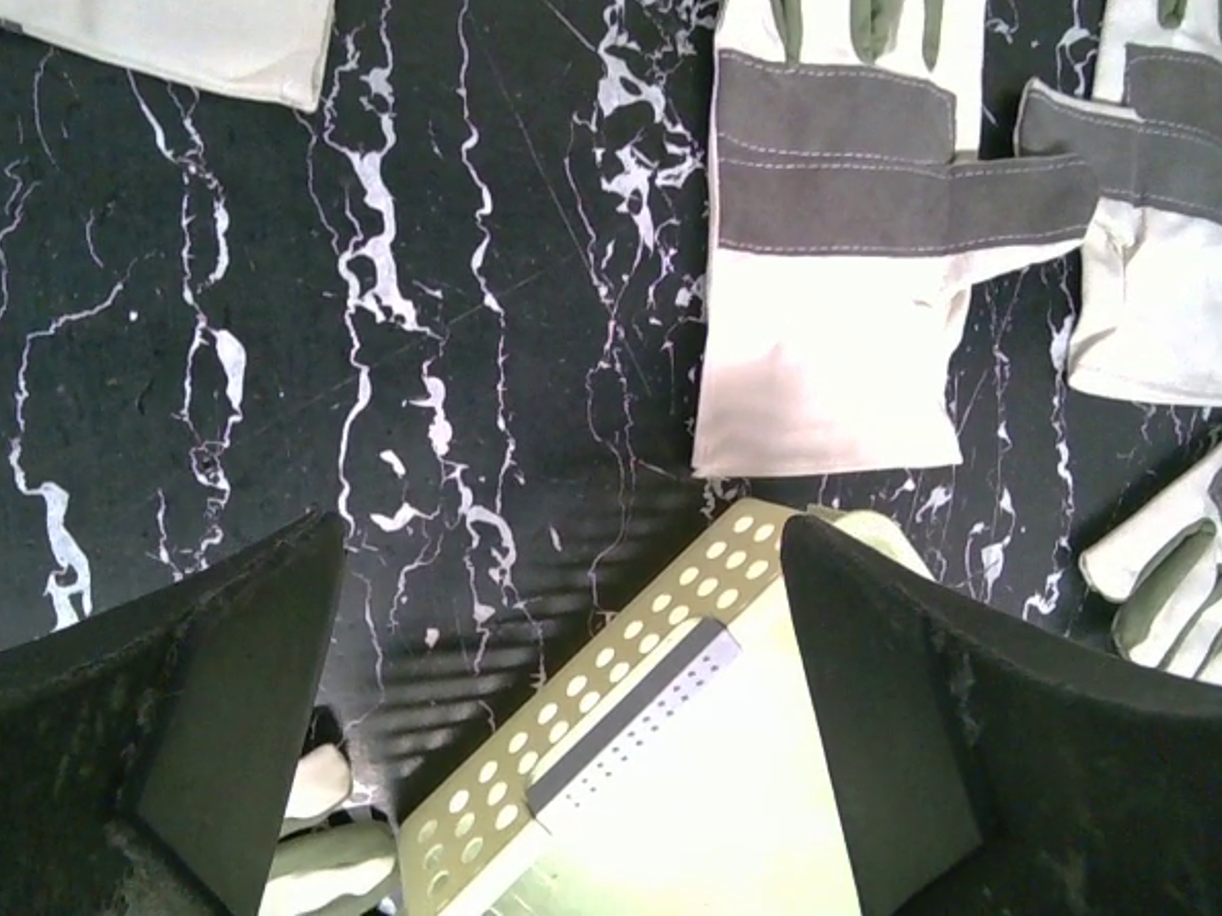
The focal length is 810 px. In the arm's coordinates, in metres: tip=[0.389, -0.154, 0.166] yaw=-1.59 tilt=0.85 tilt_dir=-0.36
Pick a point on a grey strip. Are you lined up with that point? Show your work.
Grey strip: at (1149, 165)
Where the gripper would land if it went straight down: (418, 448)
Error right in the picture: about 0.336 m
Error up in the picture: about 0.123 m
Picture right, in the arm's axes = (cos(yaw), sin(yaw)) = (cos(-1.59), sin(-1.59)) = (-0.019, -1.000)
Picture up, in the arm's axes = (-sin(yaw), cos(yaw)) = (1.000, -0.019)
Move = error right * picture right + error up * picture up = 0.336 * (-0.019, -1.000) + 0.123 * (1.000, -0.019) = (0.117, -0.338) m
Target = tip + move = (0.389, -0.154) + (0.117, -0.338) = (0.506, -0.492) m
Distance to move = sqrt(0.117^2 + (-0.338)^2) = 0.358 m
Lined up (within 0.02 m)? 0.358 >= 0.02, so no
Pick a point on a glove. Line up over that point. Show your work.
Glove: at (857, 208)
Where the gripper would land if it went straight down: (418, 448)
Error right in the picture: about 0.173 m
Error up in the picture: about 0.093 m
Picture right, in the arm's axes = (cos(yaw), sin(yaw)) = (cos(-1.59), sin(-1.59)) = (-0.019, -1.000)
Picture up, in the arm's axes = (-sin(yaw), cos(yaw)) = (1.000, -0.019)
Move = error right * picture right + error up * picture up = 0.173 * (-0.019, -1.000) + 0.093 * (1.000, -0.019) = (0.090, -0.175) m
Target = tip + move = (0.389, -0.154) + (0.090, -0.175) = (0.479, -0.329) m
Distance to move = sqrt(0.090^2 + (-0.175)^2) = 0.197 m
Lined up already (within 0.02 m)? 0.197 >= 0.02, so no
